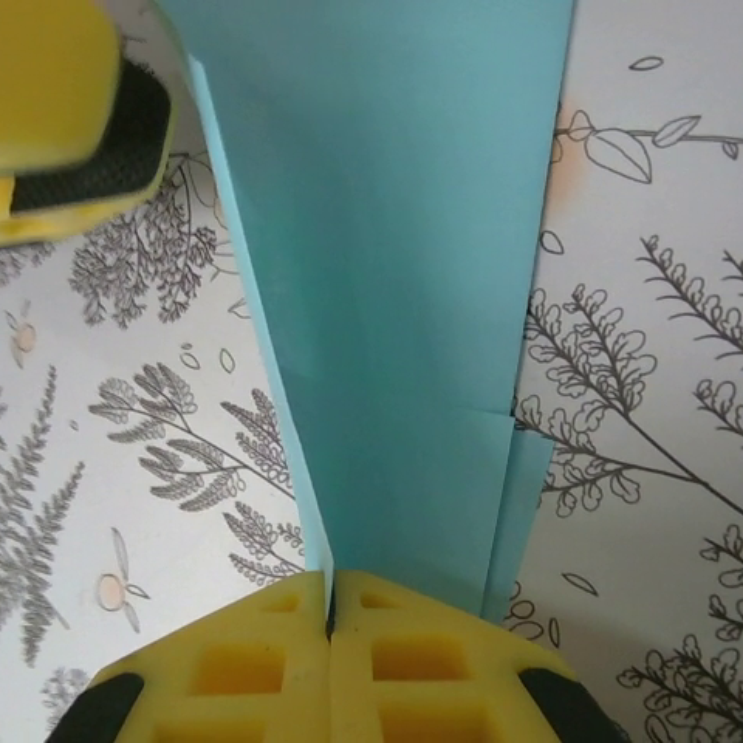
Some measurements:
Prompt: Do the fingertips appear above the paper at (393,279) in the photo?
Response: No.

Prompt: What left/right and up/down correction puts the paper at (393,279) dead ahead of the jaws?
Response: Right: 1.2 cm / up: 4.1 cm.

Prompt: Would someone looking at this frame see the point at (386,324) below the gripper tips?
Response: No.

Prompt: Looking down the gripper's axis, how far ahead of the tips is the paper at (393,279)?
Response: 3.4 cm.

